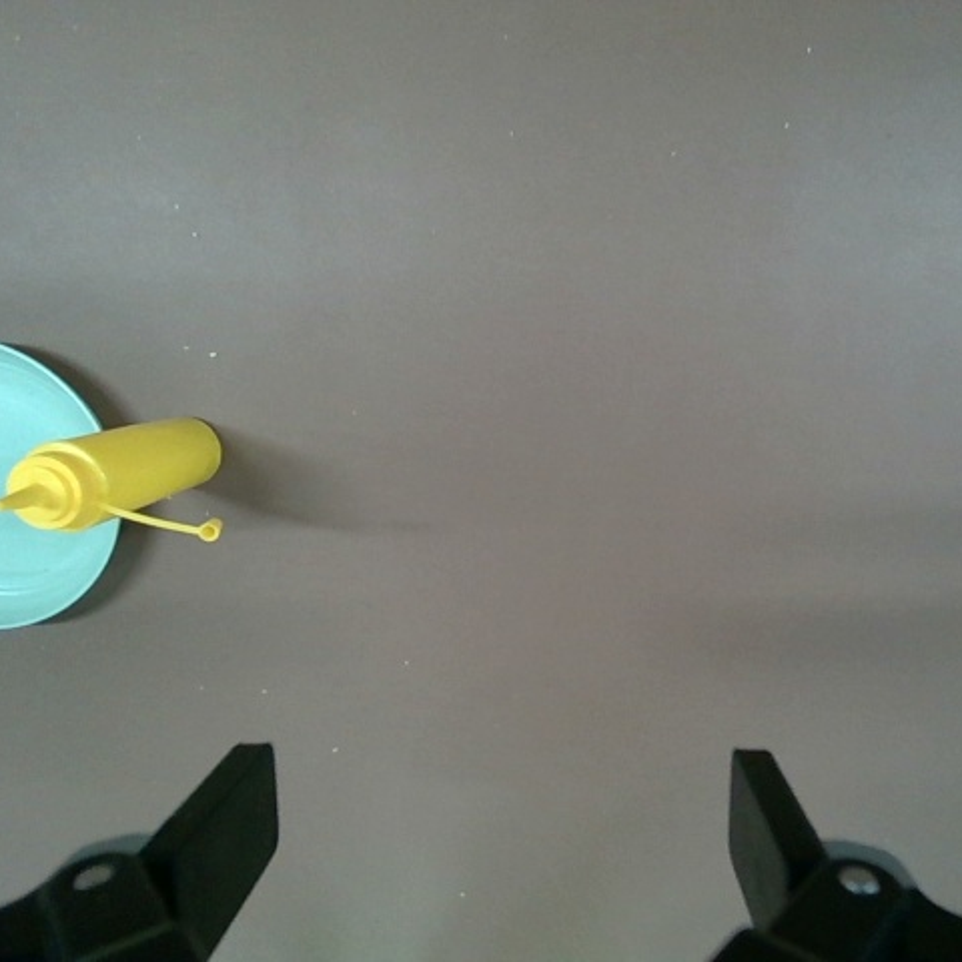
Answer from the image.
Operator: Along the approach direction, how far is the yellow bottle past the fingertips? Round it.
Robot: 23cm
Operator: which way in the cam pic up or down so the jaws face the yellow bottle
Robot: up
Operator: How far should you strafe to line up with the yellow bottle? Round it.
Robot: 23cm to the left
